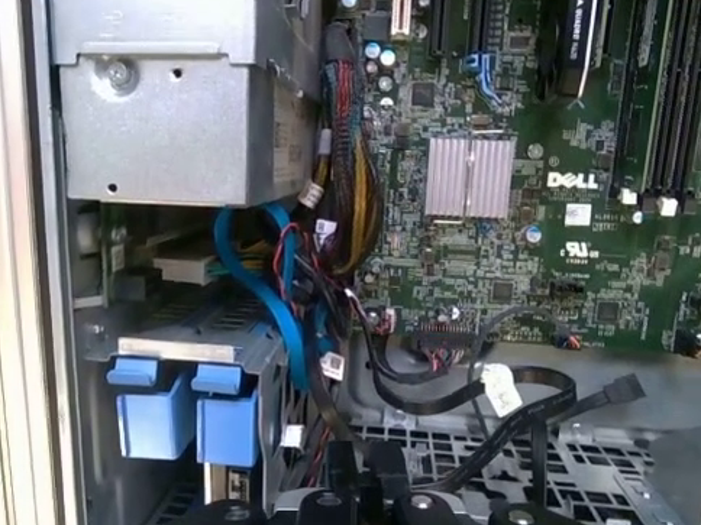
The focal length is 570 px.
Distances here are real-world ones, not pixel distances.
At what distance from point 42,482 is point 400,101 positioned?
0.801 ft

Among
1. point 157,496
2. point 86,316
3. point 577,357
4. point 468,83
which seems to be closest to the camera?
point 86,316

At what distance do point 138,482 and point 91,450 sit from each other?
0.052 m

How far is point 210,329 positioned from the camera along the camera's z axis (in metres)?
0.220

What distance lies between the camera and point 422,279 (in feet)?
1.072

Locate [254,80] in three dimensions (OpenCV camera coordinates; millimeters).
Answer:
(-31, -58, 181)

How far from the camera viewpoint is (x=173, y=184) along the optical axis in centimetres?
18.2

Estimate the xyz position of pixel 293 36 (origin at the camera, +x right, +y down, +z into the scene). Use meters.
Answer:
(-0.023, -0.088, 0.226)

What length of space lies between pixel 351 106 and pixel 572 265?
159 mm

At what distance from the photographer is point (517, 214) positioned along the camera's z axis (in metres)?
0.317

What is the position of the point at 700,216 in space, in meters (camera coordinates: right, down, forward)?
(0.183, -0.024, 0.311)

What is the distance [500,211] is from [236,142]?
6.89 inches

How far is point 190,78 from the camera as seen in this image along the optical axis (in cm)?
17.6

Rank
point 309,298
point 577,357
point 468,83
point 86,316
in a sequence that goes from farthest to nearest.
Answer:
point 577,357 → point 468,83 → point 309,298 → point 86,316

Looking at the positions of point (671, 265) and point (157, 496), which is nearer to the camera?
point (157, 496)

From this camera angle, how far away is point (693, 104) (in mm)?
296

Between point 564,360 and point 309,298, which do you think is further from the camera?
point 564,360

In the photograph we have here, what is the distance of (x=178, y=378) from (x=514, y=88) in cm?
22.2

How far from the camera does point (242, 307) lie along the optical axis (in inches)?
10.00

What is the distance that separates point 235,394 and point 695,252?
257 mm

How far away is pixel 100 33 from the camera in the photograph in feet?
0.571

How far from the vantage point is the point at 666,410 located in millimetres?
340

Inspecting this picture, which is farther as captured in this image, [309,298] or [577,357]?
[577,357]
